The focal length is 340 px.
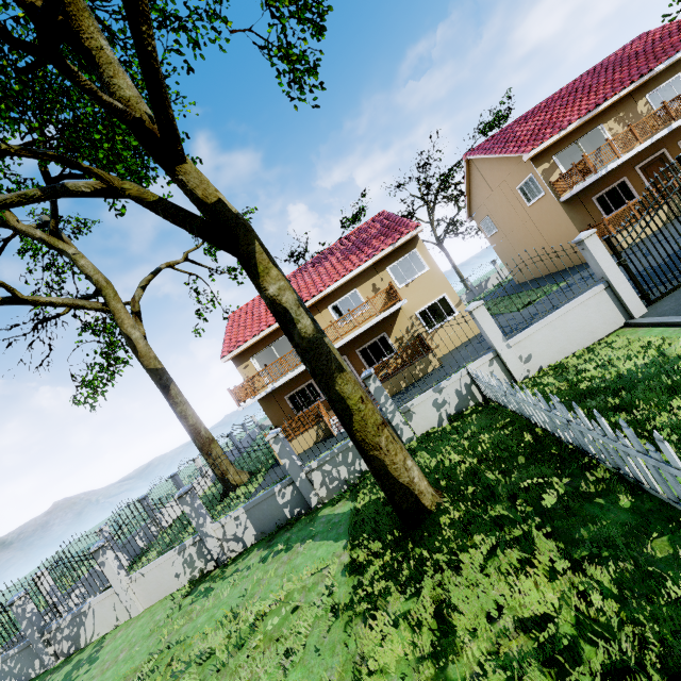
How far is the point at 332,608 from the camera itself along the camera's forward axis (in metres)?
4.99

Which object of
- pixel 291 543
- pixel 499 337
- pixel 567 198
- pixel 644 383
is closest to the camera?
pixel 644 383

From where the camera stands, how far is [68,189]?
6.40 meters

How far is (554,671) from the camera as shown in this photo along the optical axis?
9.30 ft

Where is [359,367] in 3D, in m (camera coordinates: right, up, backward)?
(1.07, -1.57, -19.64)

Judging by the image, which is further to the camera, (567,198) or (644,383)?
(567,198)

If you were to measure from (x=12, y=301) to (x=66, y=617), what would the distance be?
1493cm

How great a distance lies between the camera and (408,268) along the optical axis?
63.2ft

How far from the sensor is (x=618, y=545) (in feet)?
11.4

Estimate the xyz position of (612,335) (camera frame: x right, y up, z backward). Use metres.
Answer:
(6.94, 0.12, -8.70)

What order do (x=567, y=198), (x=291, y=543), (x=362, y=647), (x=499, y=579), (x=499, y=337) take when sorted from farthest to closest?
(x=567, y=198), (x=499, y=337), (x=291, y=543), (x=362, y=647), (x=499, y=579)

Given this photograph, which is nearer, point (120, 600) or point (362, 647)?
point (362, 647)

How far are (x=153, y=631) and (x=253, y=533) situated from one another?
293 cm

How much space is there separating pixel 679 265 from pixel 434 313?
10.2 meters

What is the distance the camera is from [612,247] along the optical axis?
29.3 ft

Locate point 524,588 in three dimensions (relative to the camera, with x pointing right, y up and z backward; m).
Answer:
(1.97, -2.66, -3.65)

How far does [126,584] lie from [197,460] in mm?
17065

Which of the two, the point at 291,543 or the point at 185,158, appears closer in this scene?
the point at 185,158

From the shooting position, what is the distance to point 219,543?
984cm

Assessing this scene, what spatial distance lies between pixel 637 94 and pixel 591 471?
925 inches

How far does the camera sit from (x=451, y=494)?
5.91m

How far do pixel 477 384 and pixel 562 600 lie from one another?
626 centimetres

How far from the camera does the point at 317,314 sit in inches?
777
